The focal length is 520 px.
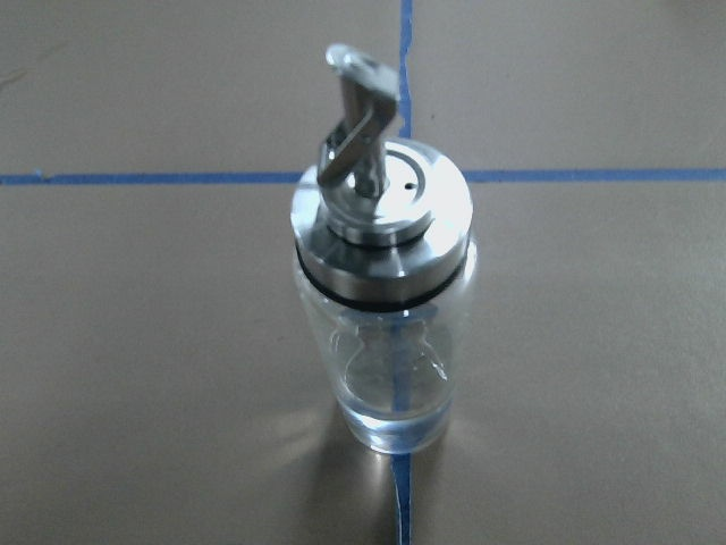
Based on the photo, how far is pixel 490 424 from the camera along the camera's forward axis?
277 millimetres

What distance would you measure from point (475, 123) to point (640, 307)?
0.173 m

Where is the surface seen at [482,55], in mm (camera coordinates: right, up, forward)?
(96, 175, 426)

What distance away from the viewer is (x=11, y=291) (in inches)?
13.17

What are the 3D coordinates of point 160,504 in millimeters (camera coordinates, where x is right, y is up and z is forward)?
(-103, -118, 264)

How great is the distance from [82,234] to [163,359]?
117 mm

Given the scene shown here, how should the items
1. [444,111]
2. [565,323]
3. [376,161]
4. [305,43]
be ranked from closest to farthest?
[376,161] → [565,323] → [444,111] → [305,43]

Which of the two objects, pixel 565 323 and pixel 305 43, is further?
pixel 305 43

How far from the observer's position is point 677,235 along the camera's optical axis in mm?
330

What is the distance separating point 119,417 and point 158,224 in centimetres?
13.1

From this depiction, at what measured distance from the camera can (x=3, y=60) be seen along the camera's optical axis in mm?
457

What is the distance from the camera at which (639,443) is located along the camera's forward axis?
26.8cm

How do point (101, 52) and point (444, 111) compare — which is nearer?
point (444, 111)

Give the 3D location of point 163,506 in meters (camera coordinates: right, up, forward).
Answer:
(-0.101, -0.119, 0.264)

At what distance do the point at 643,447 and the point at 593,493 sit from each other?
3.6 centimetres

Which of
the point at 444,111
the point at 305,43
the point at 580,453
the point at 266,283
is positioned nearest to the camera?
the point at 580,453

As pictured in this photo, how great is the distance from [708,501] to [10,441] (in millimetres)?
361

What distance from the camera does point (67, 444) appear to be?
0.282 m

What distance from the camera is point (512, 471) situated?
0.866ft

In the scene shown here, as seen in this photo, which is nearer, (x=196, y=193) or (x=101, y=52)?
(x=196, y=193)

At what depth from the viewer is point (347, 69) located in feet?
0.358

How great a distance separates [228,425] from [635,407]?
0.217 m

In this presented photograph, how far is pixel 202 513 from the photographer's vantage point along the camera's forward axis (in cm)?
26.1
